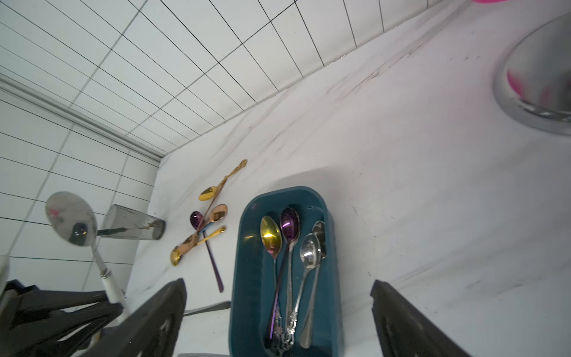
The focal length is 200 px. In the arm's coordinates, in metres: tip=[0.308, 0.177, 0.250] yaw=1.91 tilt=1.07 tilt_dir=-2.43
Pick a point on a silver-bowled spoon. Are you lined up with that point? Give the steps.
Silver-bowled spoon: pixel (310, 250)
Where the gripper would land if lowered vertically: (375, 294)
Error right in the picture: about -0.081 m
Error up in the picture: about 0.056 m
Picture right, in the arm's axes = (cos(yaw), sin(yaw)) = (cos(1.91), sin(1.91)) = (-0.333, 0.943)
Picture up, in the arm's axes = (-sin(yaw), cos(yaw)) = (-0.943, -0.333)
Move = error right * picture right + error up * picture up = -0.081 * (-0.333, 0.943) + 0.056 * (-0.943, -0.333) = (-0.026, -0.095) m
Target = tip + move = (0.308, 0.177) + (-0.026, -0.095) = (0.282, 0.082) m
Length of the move = sqrt((-0.026)^2 + (-0.095)^2) = 0.098 m
Lined up (within 0.02 m)? 0.098 >= 0.02, so no
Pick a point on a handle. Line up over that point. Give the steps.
Handle: pixel (221, 229)
Where the gripper would land if lowered vertically: (375, 294)
Error right in the picture: about -0.311 m
Error up in the picture: about 0.122 m
Picture right, in the arm's axes = (cos(yaw), sin(yaw)) = (cos(1.91), sin(1.91)) = (-0.333, 0.943)
Picture up, in the arm's axes = (-sin(yaw), cos(yaw)) = (-0.943, -0.333)
Move = error right * picture right + error up * picture up = -0.311 * (-0.333, 0.943) + 0.122 * (-0.943, -0.333) = (-0.011, -0.334) m
Target = tip + move = (0.308, 0.177) + (-0.011, -0.334) = (0.297, -0.157) m
Length of the move = sqrt((-0.011)^2 + (-0.334)^2) = 0.334 m
Lined up to begin with (within 0.02 m)? 0.334 >= 0.02, so no
